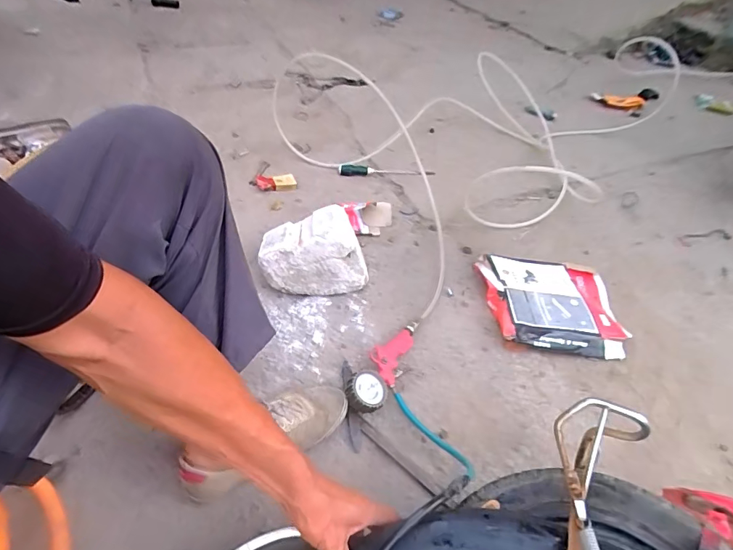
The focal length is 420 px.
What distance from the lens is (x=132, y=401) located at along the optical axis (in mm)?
345

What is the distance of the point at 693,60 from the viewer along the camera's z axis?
1974 millimetres

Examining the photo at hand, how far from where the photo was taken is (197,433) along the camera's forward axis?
37.5 cm

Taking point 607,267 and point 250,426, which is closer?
point 250,426

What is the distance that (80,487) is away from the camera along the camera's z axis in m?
0.617

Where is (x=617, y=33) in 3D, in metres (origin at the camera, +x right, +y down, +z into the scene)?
(1.138, -1.093, 1.959)

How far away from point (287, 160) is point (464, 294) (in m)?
0.678

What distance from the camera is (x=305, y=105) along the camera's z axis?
1602mm

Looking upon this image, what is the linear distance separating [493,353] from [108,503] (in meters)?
0.700

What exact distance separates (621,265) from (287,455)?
990 millimetres

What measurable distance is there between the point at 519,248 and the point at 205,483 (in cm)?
86.2

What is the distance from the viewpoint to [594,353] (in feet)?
2.843

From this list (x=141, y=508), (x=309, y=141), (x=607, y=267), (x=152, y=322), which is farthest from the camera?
(x=309, y=141)

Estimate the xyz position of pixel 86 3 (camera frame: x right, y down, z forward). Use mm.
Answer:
(-1365, -1324, 2080)

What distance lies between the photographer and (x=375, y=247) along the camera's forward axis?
1.070 metres

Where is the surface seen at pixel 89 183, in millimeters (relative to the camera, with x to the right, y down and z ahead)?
(-244, -81, 373)

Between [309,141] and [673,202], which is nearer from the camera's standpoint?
[673,202]

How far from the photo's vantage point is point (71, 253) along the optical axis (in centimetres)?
28.7

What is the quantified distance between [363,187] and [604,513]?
1.005 metres

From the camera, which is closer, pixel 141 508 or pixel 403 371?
pixel 141 508

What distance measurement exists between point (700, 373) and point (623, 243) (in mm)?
370

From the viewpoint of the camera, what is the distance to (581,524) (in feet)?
1.352

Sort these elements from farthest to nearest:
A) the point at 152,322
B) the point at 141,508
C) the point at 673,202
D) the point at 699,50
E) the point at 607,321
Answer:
1. the point at 699,50
2. the point at 673,202
3. the point at 607,321
4. the point at 141,508
5. the point at 152,322
